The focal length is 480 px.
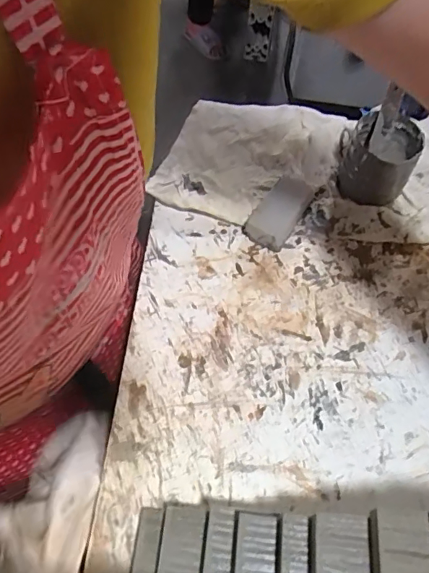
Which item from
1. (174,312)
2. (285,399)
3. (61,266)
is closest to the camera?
(61,266)

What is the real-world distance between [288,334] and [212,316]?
0.208ft

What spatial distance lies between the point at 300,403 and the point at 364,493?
74mm

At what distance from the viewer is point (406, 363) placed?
384 millimetres

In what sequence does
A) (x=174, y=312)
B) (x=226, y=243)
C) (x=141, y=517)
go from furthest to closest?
(x=226, y=243)
(x=174, y=312)
(x=141, y=517)

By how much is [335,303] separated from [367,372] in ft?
0.213

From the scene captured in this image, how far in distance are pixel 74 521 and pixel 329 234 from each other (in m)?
0.312

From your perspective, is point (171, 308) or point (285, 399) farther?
point (171, 308)

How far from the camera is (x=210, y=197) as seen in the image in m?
0.462

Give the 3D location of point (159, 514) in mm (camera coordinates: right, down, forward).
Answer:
(-35, 143, 302)

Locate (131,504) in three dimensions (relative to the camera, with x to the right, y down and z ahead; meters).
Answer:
(-0.054, 0.143, 0.315)

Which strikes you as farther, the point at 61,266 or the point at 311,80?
the point at 311,80

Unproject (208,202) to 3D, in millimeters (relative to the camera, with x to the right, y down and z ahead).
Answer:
(-6, -78, 457)

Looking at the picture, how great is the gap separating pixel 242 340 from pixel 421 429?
0.488 ft

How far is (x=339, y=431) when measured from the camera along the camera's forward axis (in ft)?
1.147

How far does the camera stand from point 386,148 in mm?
477

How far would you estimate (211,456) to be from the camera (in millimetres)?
335

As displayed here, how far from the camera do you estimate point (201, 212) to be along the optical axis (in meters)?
0.449

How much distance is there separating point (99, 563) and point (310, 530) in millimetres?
136

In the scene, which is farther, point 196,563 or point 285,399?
point 285,399

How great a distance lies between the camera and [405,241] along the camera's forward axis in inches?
17.80

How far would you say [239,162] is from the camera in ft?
1.606

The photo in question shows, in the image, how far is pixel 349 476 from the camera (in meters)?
0.331
